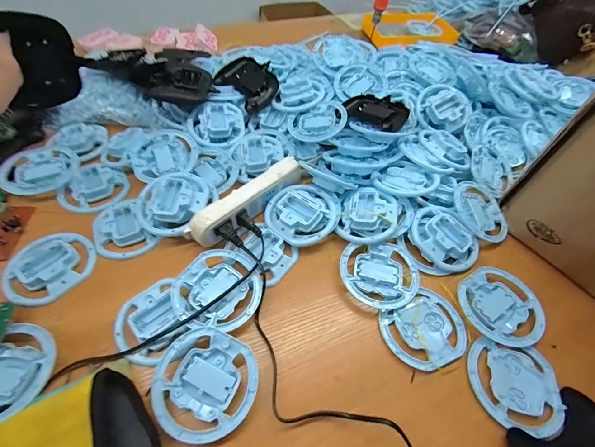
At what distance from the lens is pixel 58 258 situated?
15.24 inches

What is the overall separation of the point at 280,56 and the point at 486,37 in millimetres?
595

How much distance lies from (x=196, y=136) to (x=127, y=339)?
34.2 centimetres

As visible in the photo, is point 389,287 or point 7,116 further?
point 7,116

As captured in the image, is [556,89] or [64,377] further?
[556,89]

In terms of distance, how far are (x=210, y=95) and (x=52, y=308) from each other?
41.8 centimetres

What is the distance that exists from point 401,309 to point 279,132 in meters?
0.374

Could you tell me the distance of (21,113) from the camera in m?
0.494

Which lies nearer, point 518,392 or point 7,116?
point 518,392

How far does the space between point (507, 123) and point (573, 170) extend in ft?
0.918

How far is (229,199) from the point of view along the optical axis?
42.4 cm

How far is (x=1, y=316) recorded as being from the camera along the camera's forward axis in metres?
0.337

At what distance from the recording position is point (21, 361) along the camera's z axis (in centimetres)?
32.1

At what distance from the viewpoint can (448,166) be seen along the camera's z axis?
0.515m

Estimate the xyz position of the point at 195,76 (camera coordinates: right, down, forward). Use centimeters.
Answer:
(-19.0, -27.5, 56.1)

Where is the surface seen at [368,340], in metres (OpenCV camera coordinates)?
(0.088, 0.145, 0.371)

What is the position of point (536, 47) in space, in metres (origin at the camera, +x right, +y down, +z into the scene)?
(0.648, -0.477, 0.812)

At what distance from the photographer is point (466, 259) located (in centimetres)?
44.1

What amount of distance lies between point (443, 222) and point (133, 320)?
0.433m

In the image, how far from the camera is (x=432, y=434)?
322mm

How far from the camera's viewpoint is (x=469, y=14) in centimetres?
90.1

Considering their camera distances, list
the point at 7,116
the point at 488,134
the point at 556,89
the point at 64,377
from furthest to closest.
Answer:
the point at 556,89 > the point at 488,134 > the point at 7,116 > the point at 64,377

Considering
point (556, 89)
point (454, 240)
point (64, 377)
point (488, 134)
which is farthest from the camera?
point (556, 89)
